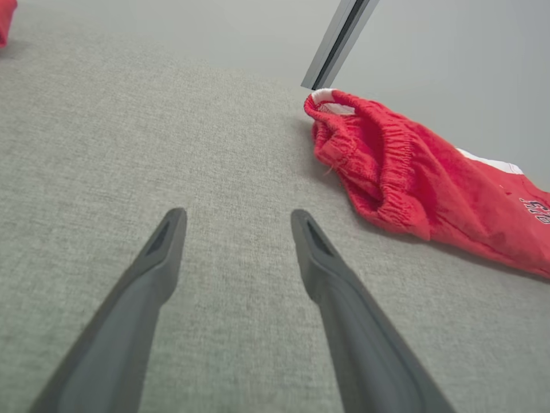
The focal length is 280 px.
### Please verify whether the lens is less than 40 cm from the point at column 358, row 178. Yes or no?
yes

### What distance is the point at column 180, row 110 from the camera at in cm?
It's roughly 20.6 cm from the lens.

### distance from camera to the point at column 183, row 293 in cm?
12.0 cm or so.

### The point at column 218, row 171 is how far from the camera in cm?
Roughly 17.5 cm.

